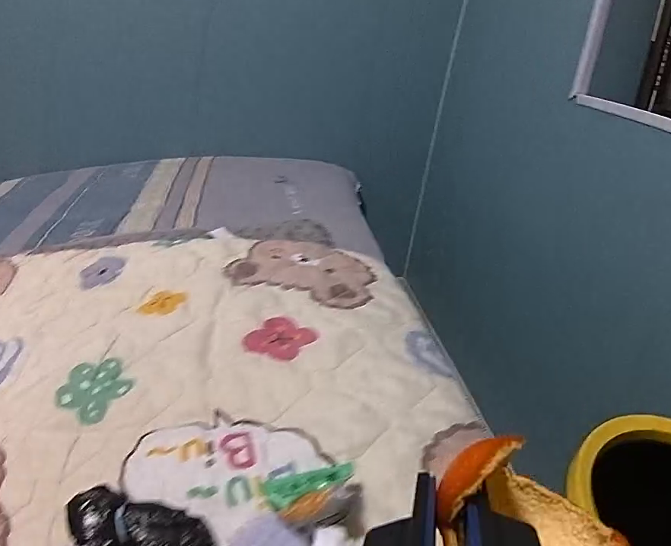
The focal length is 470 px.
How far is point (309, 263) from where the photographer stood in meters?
0.704

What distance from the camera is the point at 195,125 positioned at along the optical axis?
1.569 m

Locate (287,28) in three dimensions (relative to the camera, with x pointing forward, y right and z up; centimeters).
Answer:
(146.2, -20.8, 84.7)

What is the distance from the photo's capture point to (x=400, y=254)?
1.891 m

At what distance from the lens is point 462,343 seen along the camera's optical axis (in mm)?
1350

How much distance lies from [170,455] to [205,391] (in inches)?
3.53

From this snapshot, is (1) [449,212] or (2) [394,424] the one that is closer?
(2) [394,424]

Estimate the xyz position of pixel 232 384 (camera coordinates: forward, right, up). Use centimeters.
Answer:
(47.1, -11.0, -11.1)

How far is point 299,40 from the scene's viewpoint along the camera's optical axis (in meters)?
1.486

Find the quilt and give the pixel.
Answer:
[27,432]

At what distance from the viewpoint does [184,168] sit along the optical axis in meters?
1.436

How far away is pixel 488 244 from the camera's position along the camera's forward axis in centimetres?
122.1

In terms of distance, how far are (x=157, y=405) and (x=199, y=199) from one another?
79.0 cm

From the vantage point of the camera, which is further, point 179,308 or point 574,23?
point 574,23

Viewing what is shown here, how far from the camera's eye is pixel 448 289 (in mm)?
1468

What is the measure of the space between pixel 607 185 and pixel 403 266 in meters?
1.184

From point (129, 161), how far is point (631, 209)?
5.150ft
